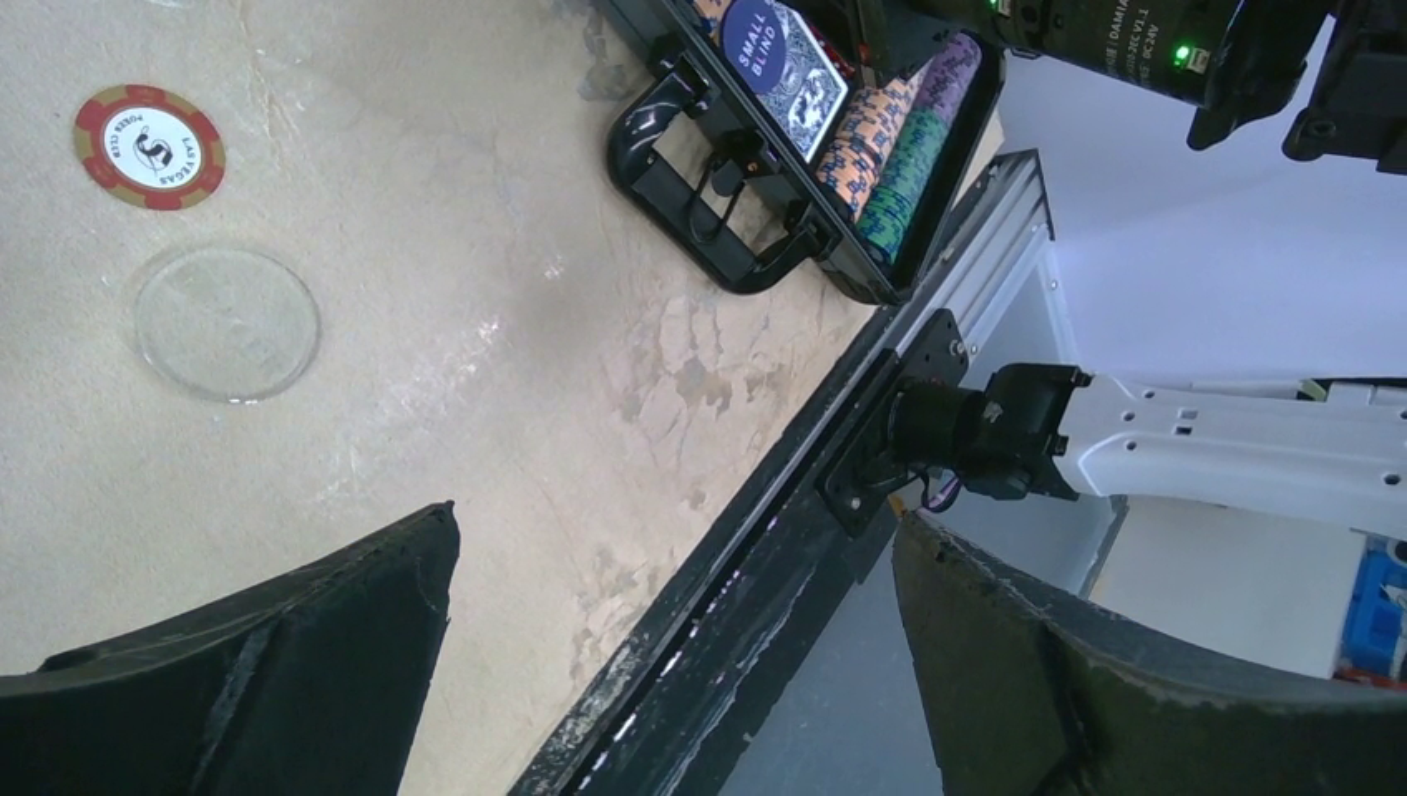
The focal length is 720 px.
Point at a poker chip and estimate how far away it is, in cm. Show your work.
Position in the image: (148, 145)
Edge pixels: (123, 200), (175, 95)
Apparent span = sqrt((175 - 123)^2 + (200 - 95)^2) = 117 px
Real span ≈ 4.0 cm
Distance = focal length * real span / apparent span = 720 * 4.0 / 117 = 24.6 cm
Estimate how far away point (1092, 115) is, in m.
0.61
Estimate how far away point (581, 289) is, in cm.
36.4
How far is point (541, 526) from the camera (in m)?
0.37
